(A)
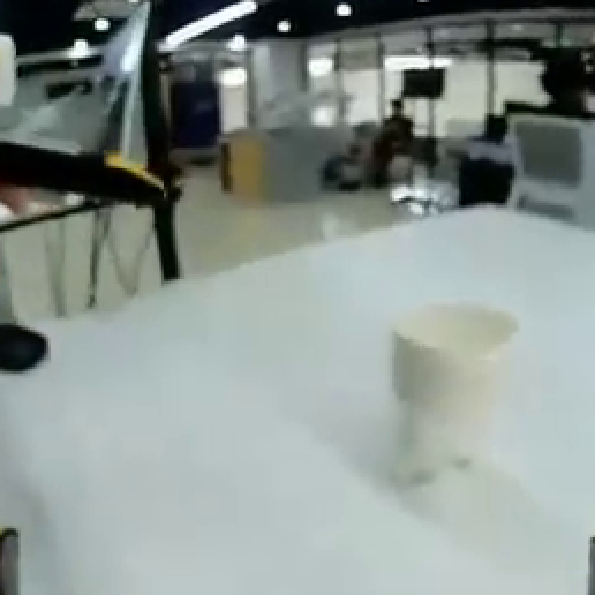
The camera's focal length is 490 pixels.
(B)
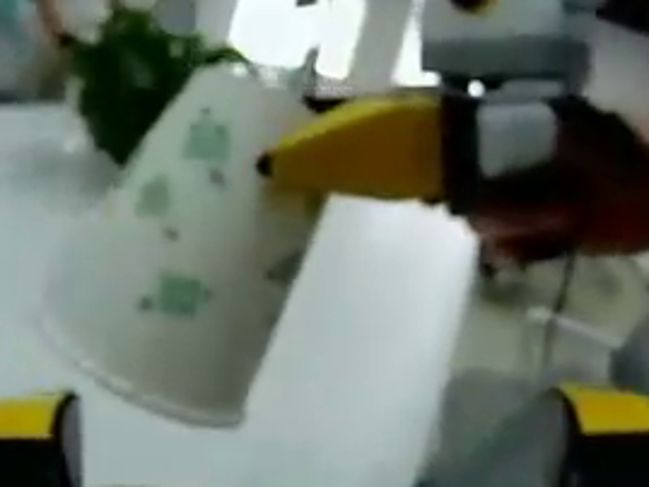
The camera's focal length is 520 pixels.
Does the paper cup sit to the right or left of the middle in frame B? Left
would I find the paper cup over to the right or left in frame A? Right
